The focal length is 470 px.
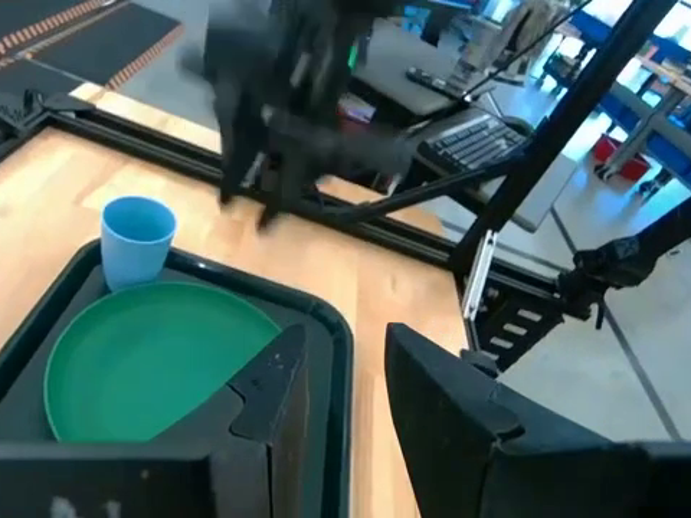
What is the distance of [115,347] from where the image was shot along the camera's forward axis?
469 mm

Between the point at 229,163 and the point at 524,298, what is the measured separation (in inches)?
27.50

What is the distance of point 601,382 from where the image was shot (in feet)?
7.757

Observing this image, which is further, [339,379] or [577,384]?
[577,384]

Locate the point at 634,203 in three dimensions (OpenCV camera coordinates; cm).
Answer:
(269.6, -52.0, 460.8)

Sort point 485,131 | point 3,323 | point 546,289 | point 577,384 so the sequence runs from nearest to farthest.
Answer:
point 3,323, point 546,289, point 485,131, point 577,384

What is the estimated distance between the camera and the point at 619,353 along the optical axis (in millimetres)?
2629

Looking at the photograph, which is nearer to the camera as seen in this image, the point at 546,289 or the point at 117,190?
the point at 117,190

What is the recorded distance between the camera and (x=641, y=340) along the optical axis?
2.828m

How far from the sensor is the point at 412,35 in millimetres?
1449

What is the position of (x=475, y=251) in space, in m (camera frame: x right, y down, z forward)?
(0.221, -0.013, 0.825)

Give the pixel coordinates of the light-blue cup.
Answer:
(140, 239)

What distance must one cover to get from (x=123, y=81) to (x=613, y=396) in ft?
9.821

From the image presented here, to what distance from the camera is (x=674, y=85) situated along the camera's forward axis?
165.24 inches

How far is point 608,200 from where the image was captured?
14.370 ft

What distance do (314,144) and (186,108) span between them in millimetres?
2504

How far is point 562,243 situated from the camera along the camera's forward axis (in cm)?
331.6

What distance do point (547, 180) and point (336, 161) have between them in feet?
3.399
